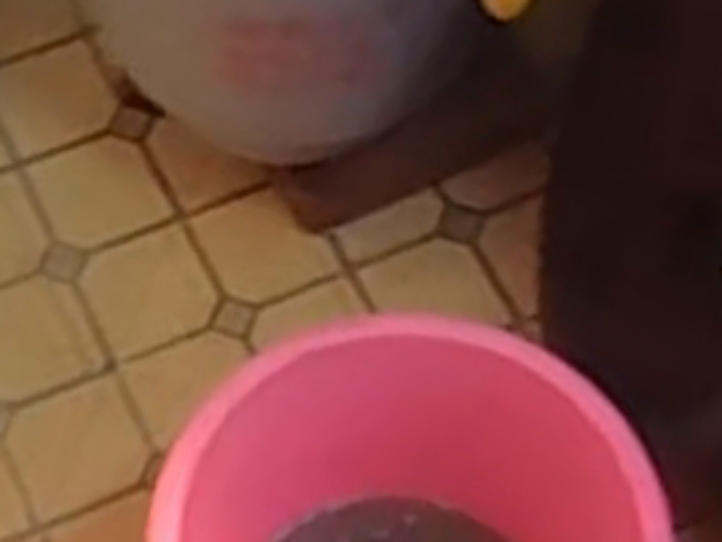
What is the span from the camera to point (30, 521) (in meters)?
1.391

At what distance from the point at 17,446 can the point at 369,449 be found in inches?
12.32

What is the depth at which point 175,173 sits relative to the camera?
1.547 meters

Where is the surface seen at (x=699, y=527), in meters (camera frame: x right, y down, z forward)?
(0.264, 0.200, 1.376)

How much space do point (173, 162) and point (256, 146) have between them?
6.20 inches

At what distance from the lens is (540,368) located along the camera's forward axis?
1.128 meters

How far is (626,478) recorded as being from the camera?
1.098 meters

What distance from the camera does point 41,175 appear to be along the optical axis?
1.554 metres

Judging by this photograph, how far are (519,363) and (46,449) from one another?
467 millimetres

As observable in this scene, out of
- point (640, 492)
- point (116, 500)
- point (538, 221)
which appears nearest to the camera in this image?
point (640, 492)

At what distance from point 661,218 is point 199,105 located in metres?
0.398

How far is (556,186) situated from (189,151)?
324 mm

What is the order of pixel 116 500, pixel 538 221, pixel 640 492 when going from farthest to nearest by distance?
pixel 538 221 > pixel 116 500 > pixel 640 492

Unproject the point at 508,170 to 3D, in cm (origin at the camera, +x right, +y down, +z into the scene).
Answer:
(13.1, -8.9, 157.6)

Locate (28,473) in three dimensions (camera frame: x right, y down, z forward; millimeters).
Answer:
(-267, 163, 1413)

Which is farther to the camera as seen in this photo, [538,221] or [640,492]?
[538,221]

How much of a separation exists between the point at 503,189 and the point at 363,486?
0.351 m

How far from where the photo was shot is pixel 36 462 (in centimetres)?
141.9

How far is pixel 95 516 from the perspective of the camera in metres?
1.397

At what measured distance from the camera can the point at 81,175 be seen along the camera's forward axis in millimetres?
1553

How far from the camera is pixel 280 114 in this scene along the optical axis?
135.1cm

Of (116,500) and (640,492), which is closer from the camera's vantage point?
(640,492)
